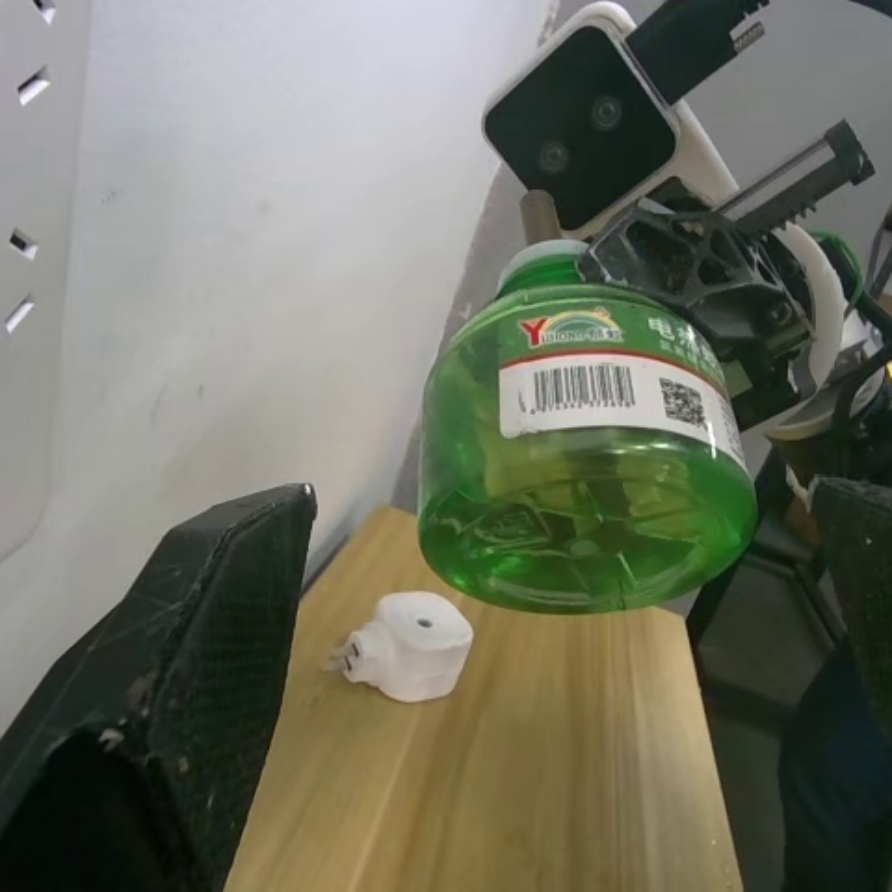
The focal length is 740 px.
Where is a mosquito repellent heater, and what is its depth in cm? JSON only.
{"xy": [404, 645], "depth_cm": 42.3}
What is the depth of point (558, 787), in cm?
40.5
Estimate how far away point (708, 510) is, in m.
0.11
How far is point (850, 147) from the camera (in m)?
0.15
